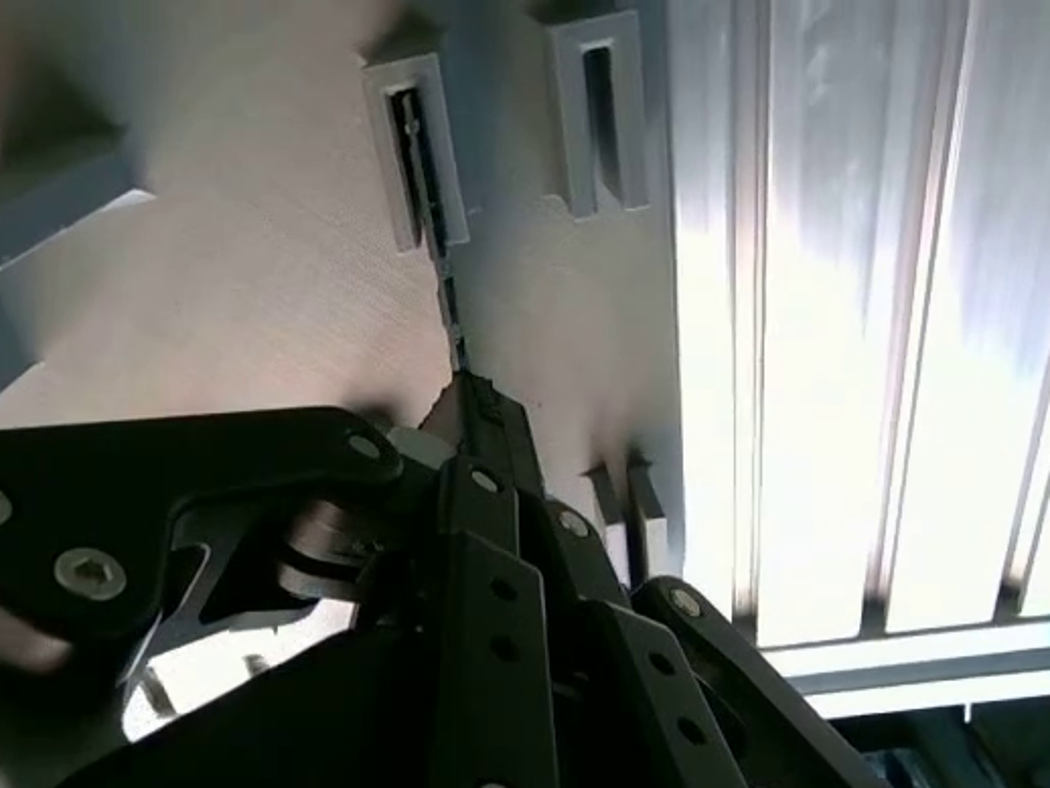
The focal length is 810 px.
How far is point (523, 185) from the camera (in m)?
0.178
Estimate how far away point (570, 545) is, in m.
0.120
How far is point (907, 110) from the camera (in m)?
0.171
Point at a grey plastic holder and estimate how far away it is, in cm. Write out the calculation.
Location: (615, 31)
Edges: (558, 118), (643, 111)
Apparent size = √((643 - 558)² + (118 - 111)²) = 85 px
Physical size ≈ 1.6 cm
Distance from the camera = focal length × physical size / apparent size = 810 × 1.6 / 85 = 15.2 cm
